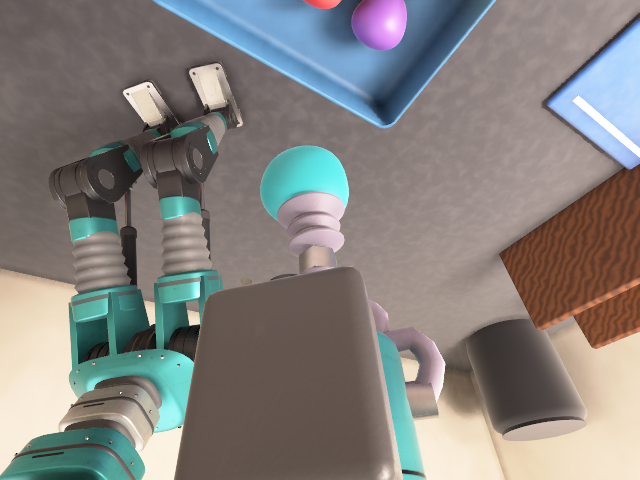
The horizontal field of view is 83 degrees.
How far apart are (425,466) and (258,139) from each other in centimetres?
208.7

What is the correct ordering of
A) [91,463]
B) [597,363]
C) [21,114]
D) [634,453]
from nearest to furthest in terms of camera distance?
[91,463]
[21,114]
[634,453]
[597,363]

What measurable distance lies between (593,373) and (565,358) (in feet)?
0.559

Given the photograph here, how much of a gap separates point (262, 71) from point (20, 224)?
1.145m

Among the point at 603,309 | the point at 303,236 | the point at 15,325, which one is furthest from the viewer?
the point at 603,309

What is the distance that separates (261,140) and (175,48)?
34.7 cm

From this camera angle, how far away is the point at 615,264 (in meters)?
1.281

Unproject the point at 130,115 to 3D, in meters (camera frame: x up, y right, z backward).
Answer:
(0.377, -0.573, -1.088)

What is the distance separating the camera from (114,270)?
708 millimetres

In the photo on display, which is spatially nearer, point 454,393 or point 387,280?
point 387,280

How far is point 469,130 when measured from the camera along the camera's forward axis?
1199 millimetres

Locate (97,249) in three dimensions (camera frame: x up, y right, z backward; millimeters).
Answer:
(-18, -430, -696)

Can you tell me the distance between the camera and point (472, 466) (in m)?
2.311

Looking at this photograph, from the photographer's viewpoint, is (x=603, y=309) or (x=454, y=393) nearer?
(x=603, y=309)

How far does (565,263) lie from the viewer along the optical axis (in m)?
1.431

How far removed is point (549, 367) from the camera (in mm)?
2006

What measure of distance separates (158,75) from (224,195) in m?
0.459

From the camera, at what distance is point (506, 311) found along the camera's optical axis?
7.056 ft

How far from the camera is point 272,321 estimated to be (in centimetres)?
6.3

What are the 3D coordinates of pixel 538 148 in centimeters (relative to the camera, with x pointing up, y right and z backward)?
(32.3, 77.2, -127.1)

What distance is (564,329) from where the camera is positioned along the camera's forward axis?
2.360 meters

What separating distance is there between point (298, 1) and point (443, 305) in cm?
202.5

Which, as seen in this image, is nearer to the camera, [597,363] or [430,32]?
[430,32]
